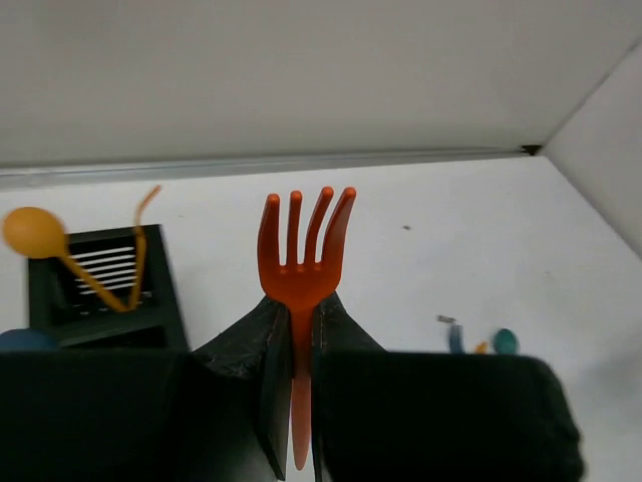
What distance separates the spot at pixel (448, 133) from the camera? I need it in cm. 81 centimetres
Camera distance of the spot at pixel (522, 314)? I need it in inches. 24 inches
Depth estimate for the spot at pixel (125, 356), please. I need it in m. 0.03 metres
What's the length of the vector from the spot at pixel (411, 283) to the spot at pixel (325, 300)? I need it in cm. 50 centimetres
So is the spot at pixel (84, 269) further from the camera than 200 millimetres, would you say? yes
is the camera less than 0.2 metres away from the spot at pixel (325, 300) yes
